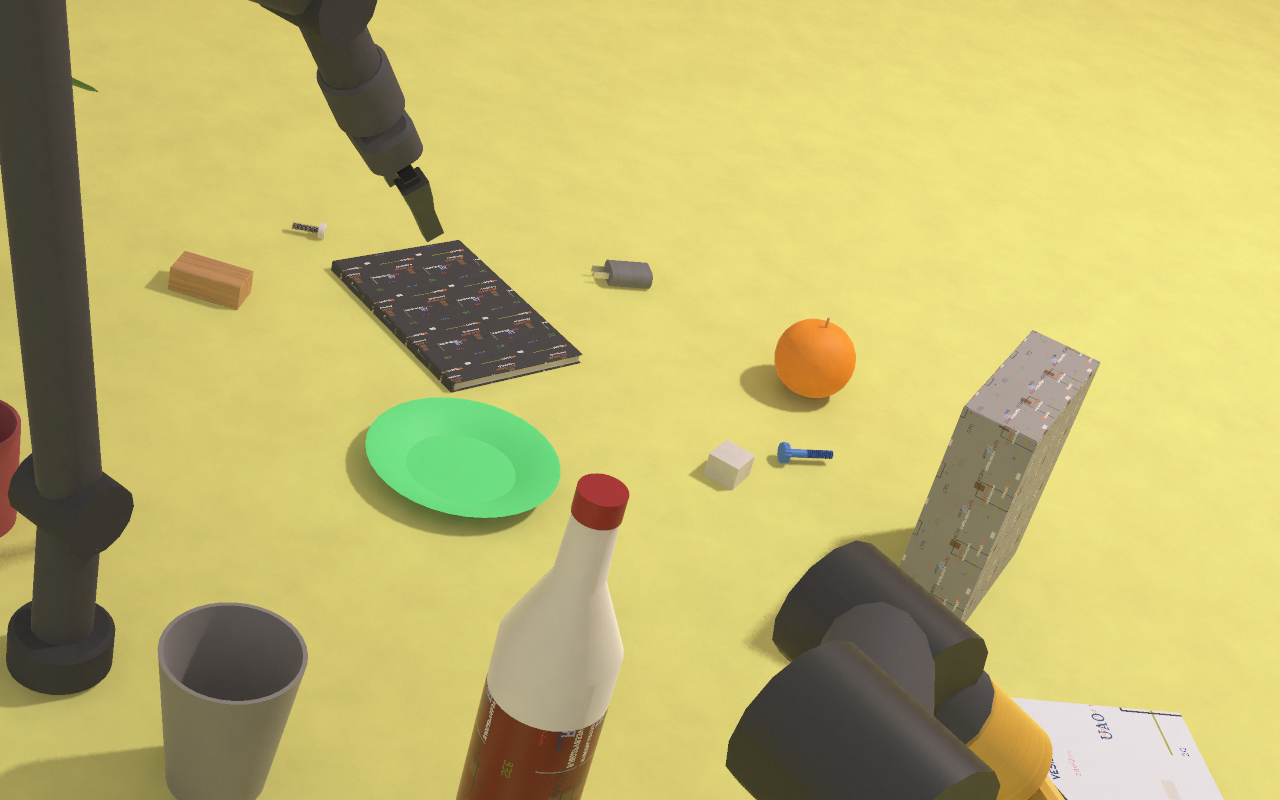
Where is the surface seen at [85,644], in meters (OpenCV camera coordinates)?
(-0.365, 0.161, 1.177)

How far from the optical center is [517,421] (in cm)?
153.4

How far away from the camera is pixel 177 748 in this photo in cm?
110.1

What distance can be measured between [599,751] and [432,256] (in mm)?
646

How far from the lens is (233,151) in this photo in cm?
184.4

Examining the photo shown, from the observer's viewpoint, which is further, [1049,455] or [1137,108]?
[1137,108]

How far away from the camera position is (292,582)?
4.349ft

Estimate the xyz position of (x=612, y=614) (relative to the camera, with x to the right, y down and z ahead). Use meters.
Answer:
(-0.016, 0.125, 1.041)

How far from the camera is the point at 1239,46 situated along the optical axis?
291.0 cm

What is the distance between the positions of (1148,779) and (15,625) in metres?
0.821

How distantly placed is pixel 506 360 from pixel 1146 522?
61.3 cm

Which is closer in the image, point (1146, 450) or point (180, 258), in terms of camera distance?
point (180, 258)

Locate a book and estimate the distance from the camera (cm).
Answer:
(455, 314), 166.5 cm

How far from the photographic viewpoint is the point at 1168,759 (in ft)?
4.482

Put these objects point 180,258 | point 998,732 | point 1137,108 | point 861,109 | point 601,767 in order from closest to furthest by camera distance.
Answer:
point 998,732 → point 601,767 → point 180,258 → point 861,109 → point 1137,108

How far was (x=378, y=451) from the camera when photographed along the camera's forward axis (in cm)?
145.7

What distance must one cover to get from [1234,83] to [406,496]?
71.76 inches

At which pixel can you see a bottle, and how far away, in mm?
(553, 665), 1025 mm

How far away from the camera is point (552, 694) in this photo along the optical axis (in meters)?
1.031
